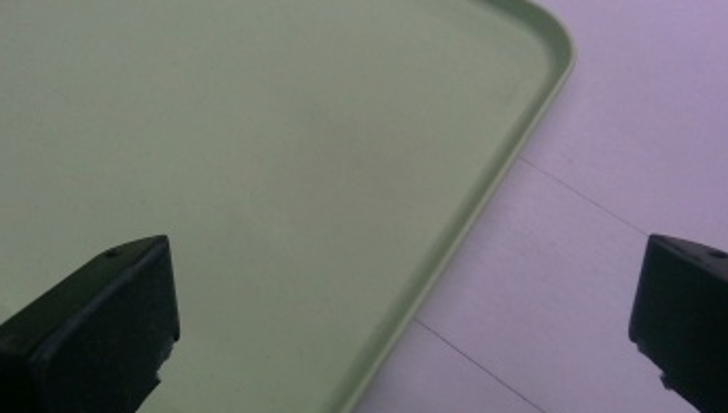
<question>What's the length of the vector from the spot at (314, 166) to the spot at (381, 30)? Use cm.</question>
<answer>Roughly 8.5 centimeters</answer>
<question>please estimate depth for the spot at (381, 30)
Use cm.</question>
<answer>Roughly 22.9 centimeters</answer>
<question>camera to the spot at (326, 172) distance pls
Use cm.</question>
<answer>Roughly 19.0 centimeters</answer>
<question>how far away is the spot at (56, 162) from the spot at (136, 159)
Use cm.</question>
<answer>Roughly 3.1 centimeters</answer>
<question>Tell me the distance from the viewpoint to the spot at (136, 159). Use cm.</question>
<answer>Roughly 18.5 centimeters</answer>
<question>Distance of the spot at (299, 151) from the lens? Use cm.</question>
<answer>Roughly 19.3 centimeters</answer>
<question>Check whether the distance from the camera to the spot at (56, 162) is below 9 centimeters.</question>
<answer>No</answer>
